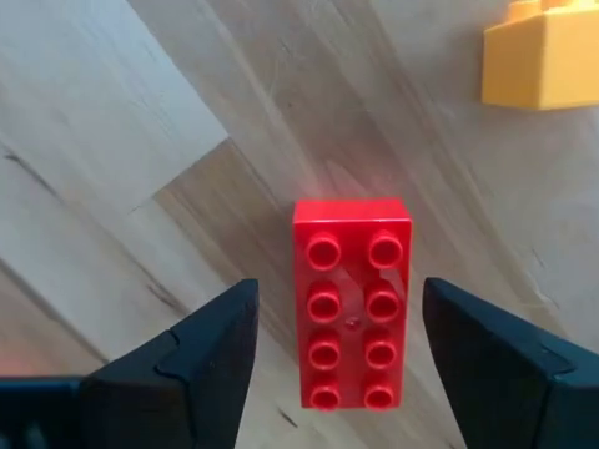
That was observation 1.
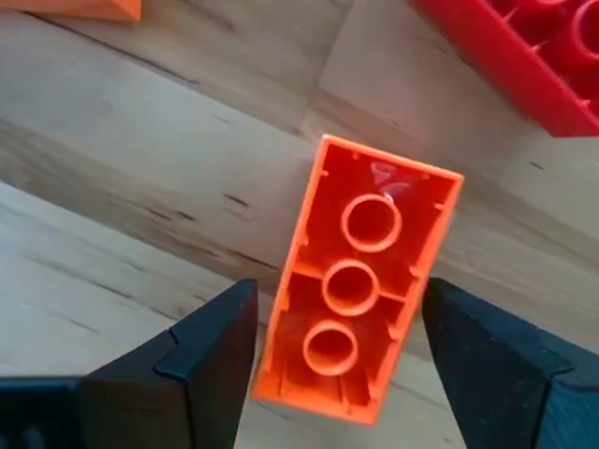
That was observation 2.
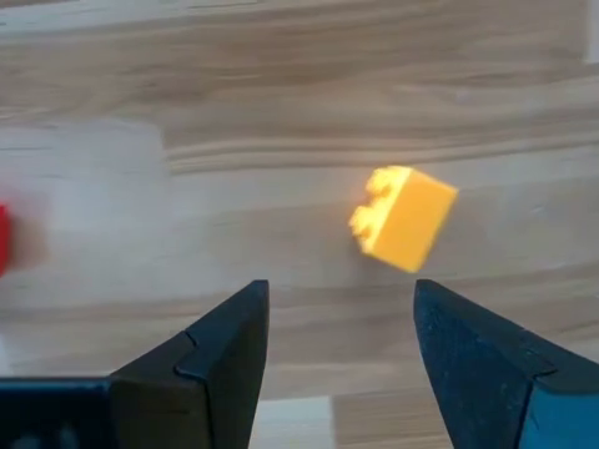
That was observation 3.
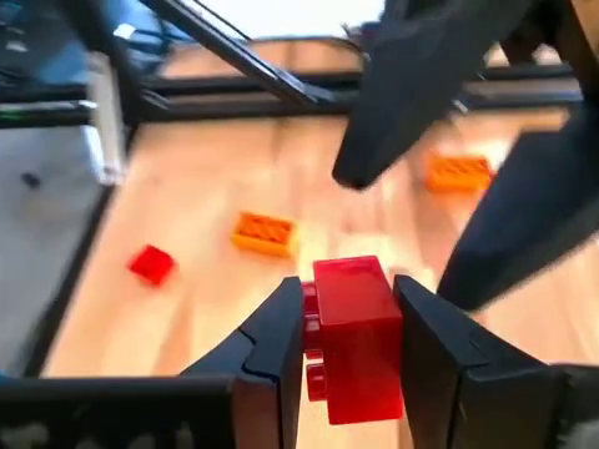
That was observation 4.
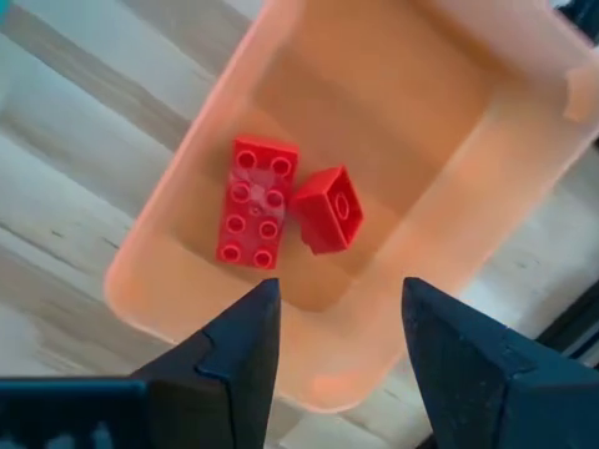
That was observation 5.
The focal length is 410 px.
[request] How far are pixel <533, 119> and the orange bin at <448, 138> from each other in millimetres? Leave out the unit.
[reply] 41
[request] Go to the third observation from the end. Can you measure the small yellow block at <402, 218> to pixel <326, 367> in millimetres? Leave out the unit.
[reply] 84
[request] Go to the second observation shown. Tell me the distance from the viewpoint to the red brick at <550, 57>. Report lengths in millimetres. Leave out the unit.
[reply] 87
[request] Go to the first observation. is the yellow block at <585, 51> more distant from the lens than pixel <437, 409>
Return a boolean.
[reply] false
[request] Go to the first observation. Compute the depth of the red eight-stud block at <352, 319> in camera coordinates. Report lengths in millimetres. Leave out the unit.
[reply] 112
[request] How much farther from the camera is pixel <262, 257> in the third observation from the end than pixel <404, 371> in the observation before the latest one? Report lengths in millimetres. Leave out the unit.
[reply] 88
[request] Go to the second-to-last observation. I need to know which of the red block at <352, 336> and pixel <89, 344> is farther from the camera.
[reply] pixel <89, 344>
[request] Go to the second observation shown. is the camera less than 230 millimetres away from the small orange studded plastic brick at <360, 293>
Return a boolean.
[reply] true
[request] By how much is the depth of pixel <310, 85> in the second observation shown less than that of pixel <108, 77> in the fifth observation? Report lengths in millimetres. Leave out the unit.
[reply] 88
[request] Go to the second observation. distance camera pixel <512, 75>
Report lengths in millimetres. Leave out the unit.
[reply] 95
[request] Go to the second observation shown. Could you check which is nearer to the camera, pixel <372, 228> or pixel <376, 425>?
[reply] pixel <372, 228>
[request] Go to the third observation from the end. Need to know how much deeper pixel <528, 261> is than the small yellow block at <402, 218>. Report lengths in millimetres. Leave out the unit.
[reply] 32
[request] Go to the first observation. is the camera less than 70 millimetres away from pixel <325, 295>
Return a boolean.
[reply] false
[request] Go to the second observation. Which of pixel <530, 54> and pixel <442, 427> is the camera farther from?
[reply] pixel <442, 427>
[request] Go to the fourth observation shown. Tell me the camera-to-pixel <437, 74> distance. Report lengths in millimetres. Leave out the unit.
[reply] 80
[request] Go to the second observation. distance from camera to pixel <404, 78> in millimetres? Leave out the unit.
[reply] 107
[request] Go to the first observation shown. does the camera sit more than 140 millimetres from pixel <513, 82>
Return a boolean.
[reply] false
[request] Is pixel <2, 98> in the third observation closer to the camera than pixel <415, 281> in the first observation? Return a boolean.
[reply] false
